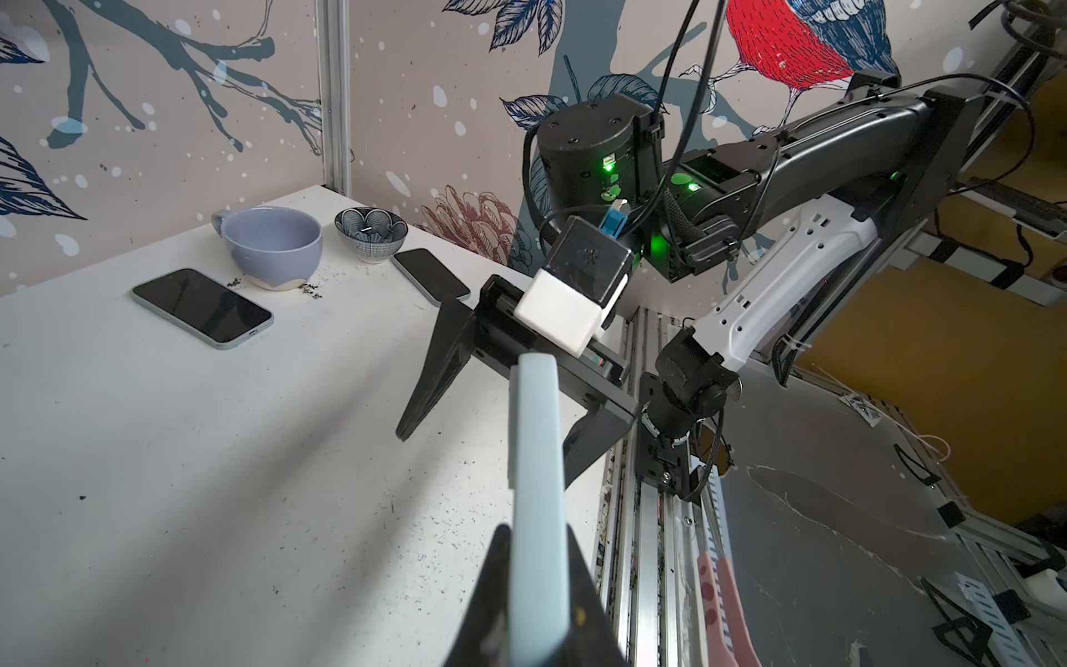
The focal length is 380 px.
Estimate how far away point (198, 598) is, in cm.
28.3
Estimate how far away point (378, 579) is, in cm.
32.3
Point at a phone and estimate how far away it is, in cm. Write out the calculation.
Location: (183, 295)
Edge pixels: (153, 279), (252, 335)
Apparent size = sqrt((252 - 153)^2 + (335 - 279)^2) = 114 px
True size ≈ 15.0 cm
Distance from the camera = focal length * true size / apparent size = 380 * 15.0 / 114 = 50.0 cm
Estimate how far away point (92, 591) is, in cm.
27.0
